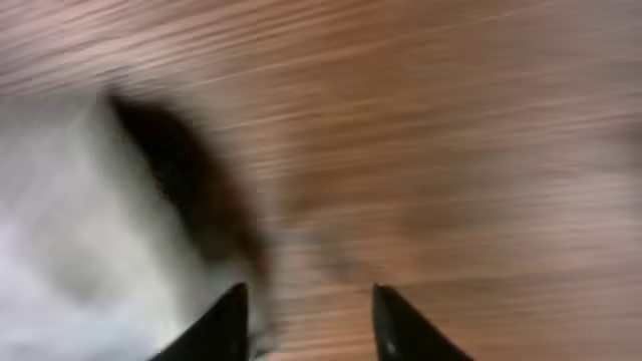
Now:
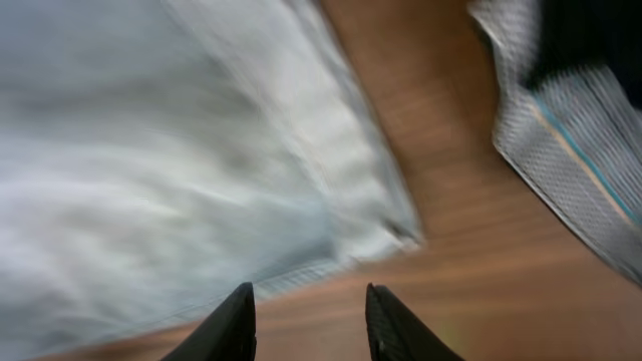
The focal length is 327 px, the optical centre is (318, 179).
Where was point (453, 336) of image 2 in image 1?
out of view
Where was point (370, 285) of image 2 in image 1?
on the gripper
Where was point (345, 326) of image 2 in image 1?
out of view
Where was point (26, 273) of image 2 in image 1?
out of view
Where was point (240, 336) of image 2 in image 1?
on the gripper
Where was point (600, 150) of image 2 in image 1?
out of view
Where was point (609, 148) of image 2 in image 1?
out of view
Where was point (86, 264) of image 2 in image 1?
out of view
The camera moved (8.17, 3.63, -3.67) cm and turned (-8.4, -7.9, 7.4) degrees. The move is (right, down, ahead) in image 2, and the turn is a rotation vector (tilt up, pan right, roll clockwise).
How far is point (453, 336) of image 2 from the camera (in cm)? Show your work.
Match in image 1: out of view, so can't triangulate
Depth by eye ~ 20.1 cm
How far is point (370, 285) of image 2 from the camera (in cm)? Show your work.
Match in image 1: it moves with the camera, so can't triangulate
Depth by eye ~ 9.2 cm
